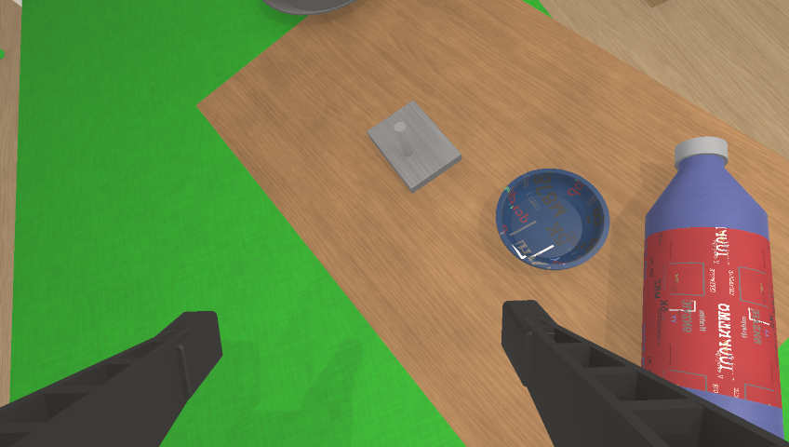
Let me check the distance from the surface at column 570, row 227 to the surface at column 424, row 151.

roughly 138 mm

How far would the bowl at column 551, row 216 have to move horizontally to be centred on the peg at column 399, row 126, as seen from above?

roughly 134 mm

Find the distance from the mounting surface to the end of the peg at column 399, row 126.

roughly 41 mm

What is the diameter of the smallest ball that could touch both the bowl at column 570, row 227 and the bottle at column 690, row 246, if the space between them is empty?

roughly 23 mm

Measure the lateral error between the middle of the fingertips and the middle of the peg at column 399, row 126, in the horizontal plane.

roughly 169 mm

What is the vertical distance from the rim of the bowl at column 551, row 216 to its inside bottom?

roughly 20 mm

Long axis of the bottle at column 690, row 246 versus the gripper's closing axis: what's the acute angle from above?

roughly 75 deg

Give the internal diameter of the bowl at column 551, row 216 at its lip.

roughly 73 mm

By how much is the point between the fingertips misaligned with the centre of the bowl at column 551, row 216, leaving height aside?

roughly 135 mm

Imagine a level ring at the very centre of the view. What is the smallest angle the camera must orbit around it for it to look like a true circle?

roughly 22 deg

